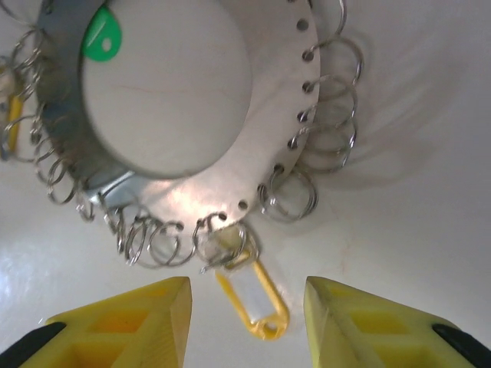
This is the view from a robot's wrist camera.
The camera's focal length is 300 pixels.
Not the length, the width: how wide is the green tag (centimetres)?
That'd be about 1.8 cm.
